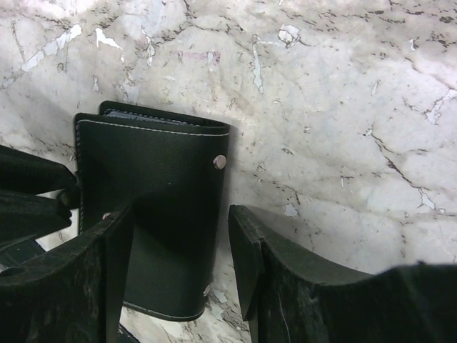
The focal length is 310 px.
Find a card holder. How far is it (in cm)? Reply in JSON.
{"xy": [153, 151], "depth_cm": 14.0}
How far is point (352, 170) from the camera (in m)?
0.122
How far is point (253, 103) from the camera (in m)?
0.135
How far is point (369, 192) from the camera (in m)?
0.121
